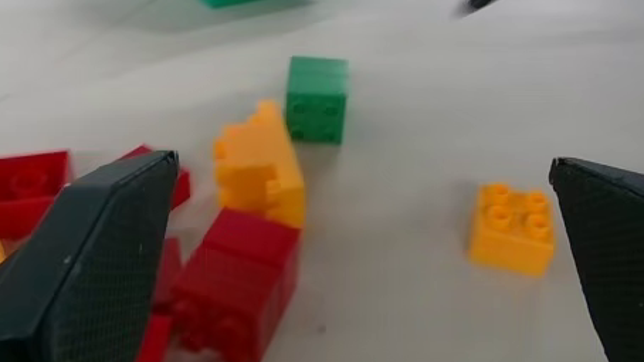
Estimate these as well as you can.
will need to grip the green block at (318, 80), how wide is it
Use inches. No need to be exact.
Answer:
about 1 in
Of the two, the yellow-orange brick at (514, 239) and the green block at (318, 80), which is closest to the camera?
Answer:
the yellow-orange brick
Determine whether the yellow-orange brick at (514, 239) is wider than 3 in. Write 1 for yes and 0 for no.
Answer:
0
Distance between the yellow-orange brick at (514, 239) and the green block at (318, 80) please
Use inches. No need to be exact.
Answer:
about 5 in
